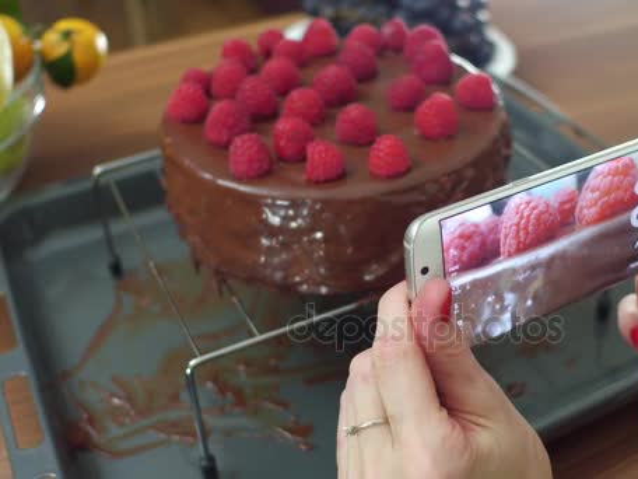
What depth would a depth sensor at the camera report for the white smartphone at (550, 237)?
Answer: 64 cm
Measure the chocolate cake at (332, 210) to the surface at (358, 132), straight line.
Answer: 5 cm
Is the chocolate cake at (332, 210) farther from the camera than the surface at (630, 90), or is it the other way around?
Answer: The surface at (630, 90)
In this picture, how far from the camera is the surface at (358, 132)?
Answer: 74 cm
Determine the distance from the white smartphone at (550, 237) to the surface at (630, 90).
Answer: 38 cm
